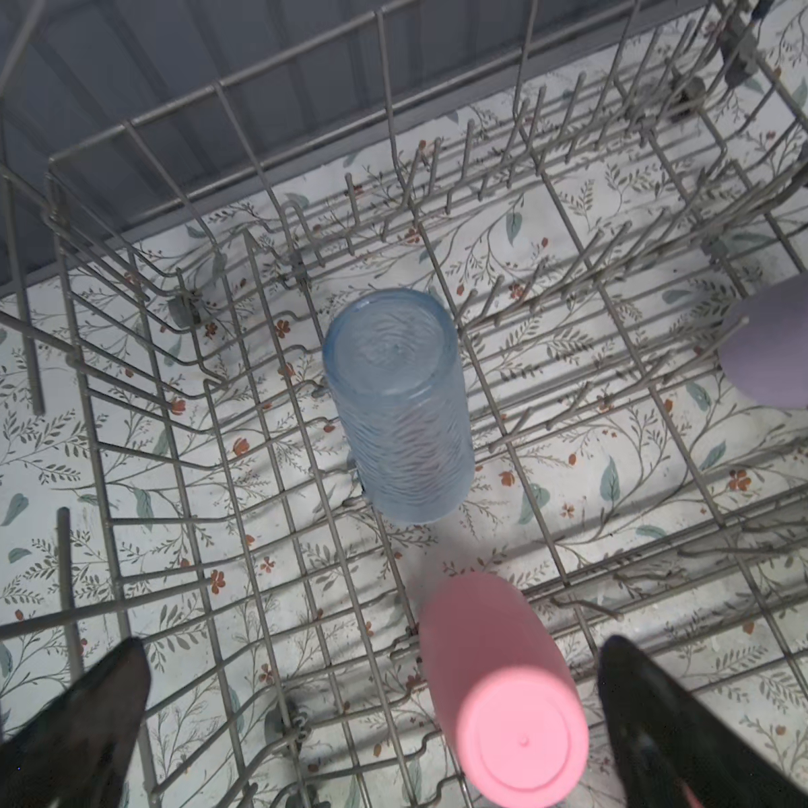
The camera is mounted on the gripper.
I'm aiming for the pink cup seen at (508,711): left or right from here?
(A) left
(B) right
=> B
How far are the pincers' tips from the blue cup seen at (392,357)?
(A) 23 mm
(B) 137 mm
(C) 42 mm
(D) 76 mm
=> B
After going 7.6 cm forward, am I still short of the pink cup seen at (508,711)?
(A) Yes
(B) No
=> B
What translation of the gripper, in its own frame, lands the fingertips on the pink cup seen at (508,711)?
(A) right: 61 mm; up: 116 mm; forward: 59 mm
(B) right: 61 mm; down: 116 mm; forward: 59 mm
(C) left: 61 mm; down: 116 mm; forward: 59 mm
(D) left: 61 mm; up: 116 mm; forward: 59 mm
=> B
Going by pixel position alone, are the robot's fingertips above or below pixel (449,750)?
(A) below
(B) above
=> B
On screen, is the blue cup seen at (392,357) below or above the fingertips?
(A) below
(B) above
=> B
